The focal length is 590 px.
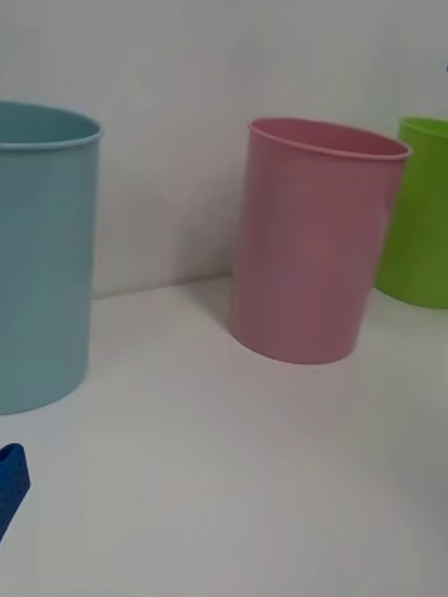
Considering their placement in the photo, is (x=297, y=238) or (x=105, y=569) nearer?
(x=105, y=569)

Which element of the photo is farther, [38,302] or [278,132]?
[278,132]

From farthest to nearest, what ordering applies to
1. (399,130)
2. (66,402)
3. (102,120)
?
(399,130)
(102,120)
(66,402)

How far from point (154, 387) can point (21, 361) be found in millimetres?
119

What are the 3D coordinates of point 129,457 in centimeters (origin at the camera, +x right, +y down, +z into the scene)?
(-6.8, 11.5, 42.8)

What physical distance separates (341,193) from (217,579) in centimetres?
30.5

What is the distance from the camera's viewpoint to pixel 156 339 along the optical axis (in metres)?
0.581

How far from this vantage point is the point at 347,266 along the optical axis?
524 millimetres

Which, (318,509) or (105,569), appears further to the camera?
(318,509)

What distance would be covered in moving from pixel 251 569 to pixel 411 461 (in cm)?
16.9

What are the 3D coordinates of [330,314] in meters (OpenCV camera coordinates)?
(0.100, 0.015, 0.546)

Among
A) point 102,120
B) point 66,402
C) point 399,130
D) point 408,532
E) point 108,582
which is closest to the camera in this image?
point 108,582

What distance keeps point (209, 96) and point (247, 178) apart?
131mm

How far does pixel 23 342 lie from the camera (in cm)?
43.0

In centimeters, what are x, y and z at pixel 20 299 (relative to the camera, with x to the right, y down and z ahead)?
(-14.1, 0.0, 41.3)

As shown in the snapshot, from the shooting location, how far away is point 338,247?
509 millimetres

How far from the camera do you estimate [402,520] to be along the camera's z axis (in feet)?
1.321

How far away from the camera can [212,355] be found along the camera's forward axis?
0.567 meters

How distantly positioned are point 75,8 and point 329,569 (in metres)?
0.477

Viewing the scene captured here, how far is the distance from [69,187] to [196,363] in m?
0.220

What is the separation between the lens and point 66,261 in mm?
423

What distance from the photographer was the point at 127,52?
54.2 centimetres

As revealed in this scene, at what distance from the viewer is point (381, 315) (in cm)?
68.6
